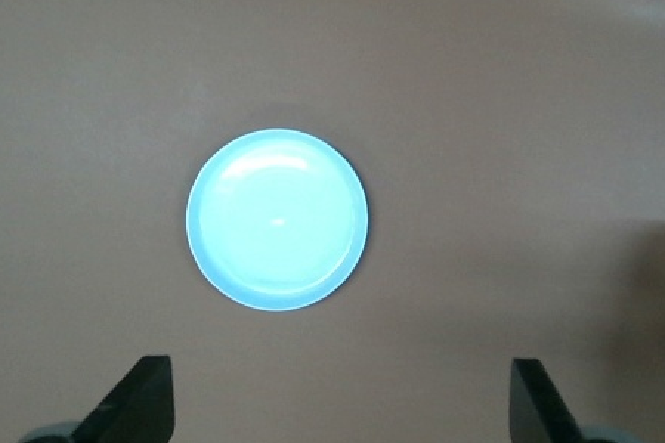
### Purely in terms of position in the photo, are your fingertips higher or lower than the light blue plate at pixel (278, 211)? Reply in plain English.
In the photo, the fingertips appear lower than the light blue plate at pixel (278, 211).

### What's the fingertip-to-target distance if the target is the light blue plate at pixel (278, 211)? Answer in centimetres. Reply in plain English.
Right now, the light blue plate at pixel (278, 211) is 44.4 centimetres from the gripper tips.

